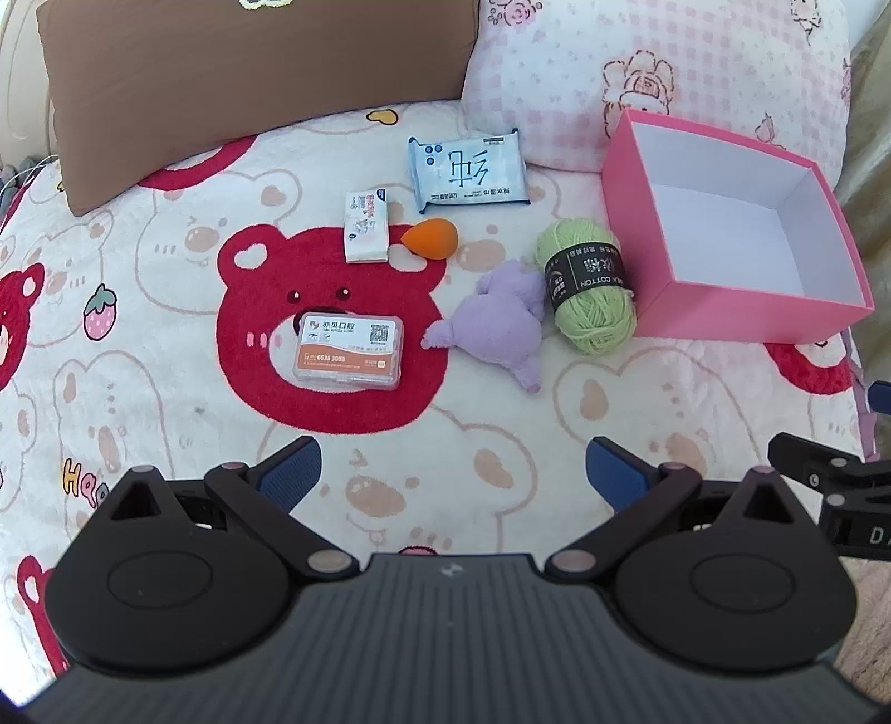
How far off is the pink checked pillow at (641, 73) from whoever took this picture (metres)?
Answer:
0.352 m
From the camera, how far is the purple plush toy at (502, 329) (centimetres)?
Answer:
33.8 cm
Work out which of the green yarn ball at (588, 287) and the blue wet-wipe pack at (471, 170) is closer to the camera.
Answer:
the green yarn ball
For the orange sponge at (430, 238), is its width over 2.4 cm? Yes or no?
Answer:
yes
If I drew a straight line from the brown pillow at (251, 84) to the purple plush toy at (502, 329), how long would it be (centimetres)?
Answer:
40.1 cm
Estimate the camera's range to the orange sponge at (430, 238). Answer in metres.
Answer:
0.378 m
